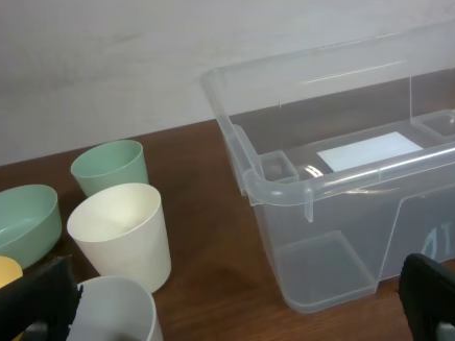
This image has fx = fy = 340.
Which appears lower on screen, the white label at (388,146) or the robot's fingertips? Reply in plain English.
The robot's fingertips are lower in the image.
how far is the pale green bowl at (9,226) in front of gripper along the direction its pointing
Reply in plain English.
In the gripper's forward direction, the gap from the tips to the pale green bowl at (9,226) measures 261 mm.
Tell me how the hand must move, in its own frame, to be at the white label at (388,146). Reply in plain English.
In the gripper frame, the offset from the fingertips to the white label at (388,146) is 197 mm right, 119 mm down and 342 mm forward.
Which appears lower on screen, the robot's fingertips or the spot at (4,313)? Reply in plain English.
The spot at (4,313) is lower in the image.
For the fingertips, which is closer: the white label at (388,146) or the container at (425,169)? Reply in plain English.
Of the white label at (388,146) and the container at (425,169), the fingers are closer to the container.
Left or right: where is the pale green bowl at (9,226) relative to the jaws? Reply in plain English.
The pale green bowl at (9,226) is positioned to the gripper's left.
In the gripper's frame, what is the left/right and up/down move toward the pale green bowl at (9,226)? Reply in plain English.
In gripper coordinates, pointing the fingers straight at the pale green bowl at (9,226) calls for a shift of 286 mm left and 191 mm down.
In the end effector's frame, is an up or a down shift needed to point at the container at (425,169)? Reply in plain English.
For pointing at the container at (425,169), the required vertical shift in the gripper's own frame is down.
